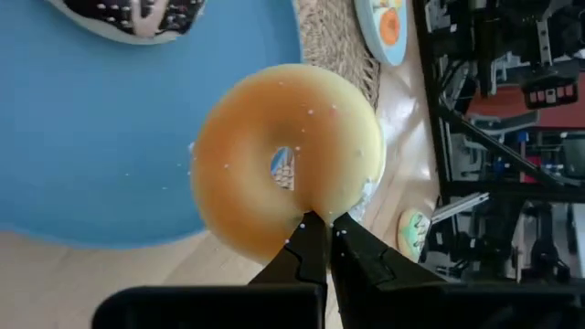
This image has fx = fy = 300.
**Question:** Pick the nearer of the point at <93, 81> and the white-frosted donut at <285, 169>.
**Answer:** the point at <93, 81>

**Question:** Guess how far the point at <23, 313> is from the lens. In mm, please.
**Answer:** 127 millimetres

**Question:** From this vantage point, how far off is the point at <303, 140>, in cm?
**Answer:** 10.3 centimetres

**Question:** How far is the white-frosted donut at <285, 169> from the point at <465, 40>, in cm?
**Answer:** 52.1 centimetres

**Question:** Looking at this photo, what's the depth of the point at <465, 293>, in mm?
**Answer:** 35 millimetres

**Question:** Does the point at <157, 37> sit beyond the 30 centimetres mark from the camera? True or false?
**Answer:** false

